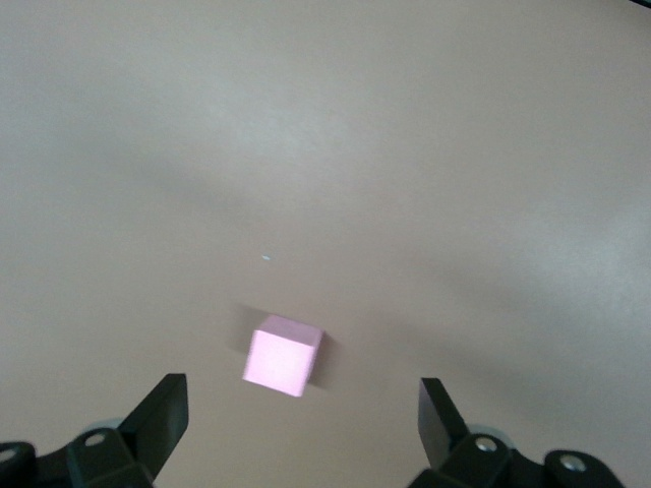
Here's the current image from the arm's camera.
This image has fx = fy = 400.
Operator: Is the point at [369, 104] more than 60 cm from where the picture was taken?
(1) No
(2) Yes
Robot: 1
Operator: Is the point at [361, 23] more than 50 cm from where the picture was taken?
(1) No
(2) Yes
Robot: 1
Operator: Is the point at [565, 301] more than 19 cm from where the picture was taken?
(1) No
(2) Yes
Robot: 2
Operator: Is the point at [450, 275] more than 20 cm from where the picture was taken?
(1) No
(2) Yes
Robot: 2
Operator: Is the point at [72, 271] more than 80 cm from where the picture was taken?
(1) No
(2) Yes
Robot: 1
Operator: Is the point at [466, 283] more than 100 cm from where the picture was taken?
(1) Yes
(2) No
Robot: 2
